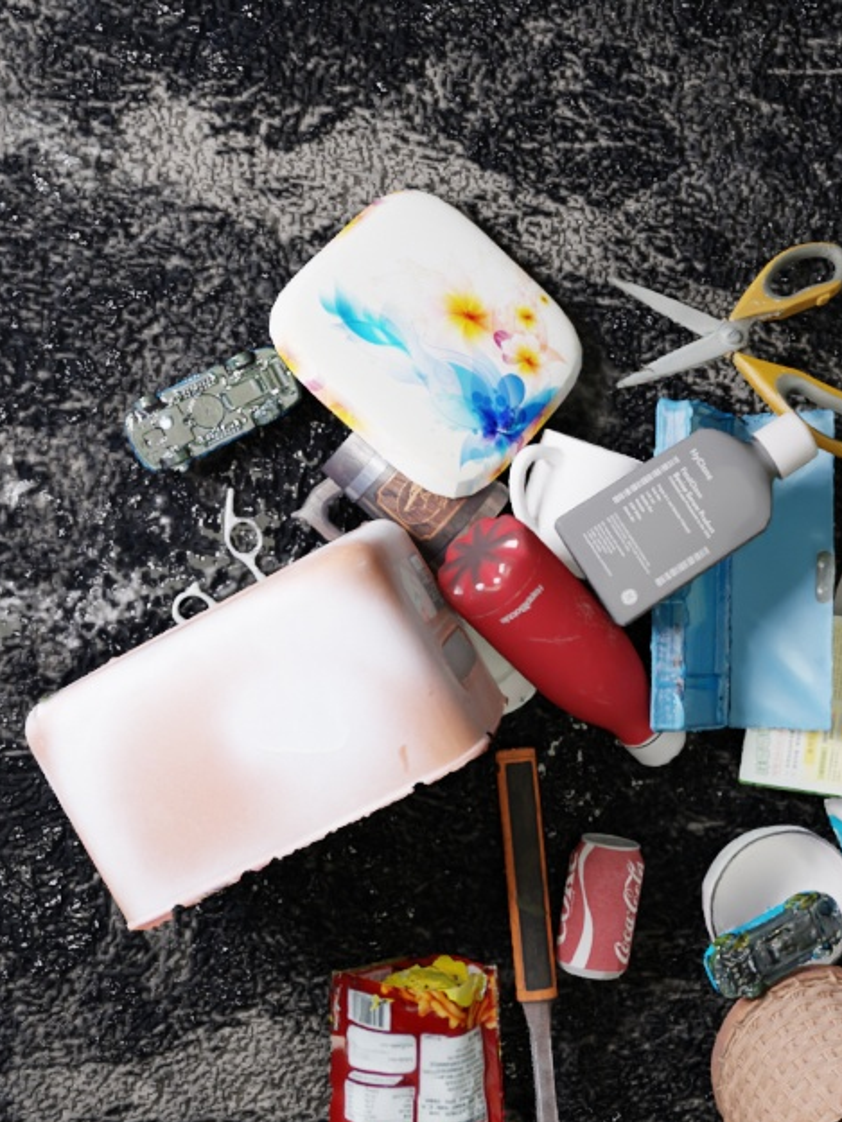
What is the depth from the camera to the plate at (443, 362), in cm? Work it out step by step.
Opposite edges: (325, 245), (532, 439)
Actual size across the line of sight: about 19.1 cm
Size in the image = sqrt((532 - 325)^2 + (439 - 245)^2) = 284 px
Focal length: about 1650 px
Depth = focal length * actual size / size in the image = 1650 * 19.1 / 284 = 111.0 cm
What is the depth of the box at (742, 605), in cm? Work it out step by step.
Opposite edges: (749, 415), (738, 727)
Actual size across the line of sight: about 21.7 cm
Size in the image = sqrt((749 - 738)^2 + (727 - 415)^2) = 312 px
Depth = focal length * actual size / size in the image = 1650 * 21.7 / 312 = 114.8 cm
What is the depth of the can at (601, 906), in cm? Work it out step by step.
Opposite edges: (611, 835), (588, 979)
Actual size across the line of sight: about 10.6 cm
Size in the image = sqrt((611 - 588)^2 + (979 - 835)^2) = 146 px
Depth = focal length * actual size / size in the image = 1650 * 10.6 / 146 = 119.8 cm
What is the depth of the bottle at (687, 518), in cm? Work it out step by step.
Opposite edges: (584, 576), (809, 427)
Actual size across the line of sight: about 17.9 cm
Size in the image = sqrt((809 - 584)^2 + (576 - 427)^2) = 270 px
Depth = focal length * actual size / size in the image = 1650 * 17.9 / 270 = 109.4 cm
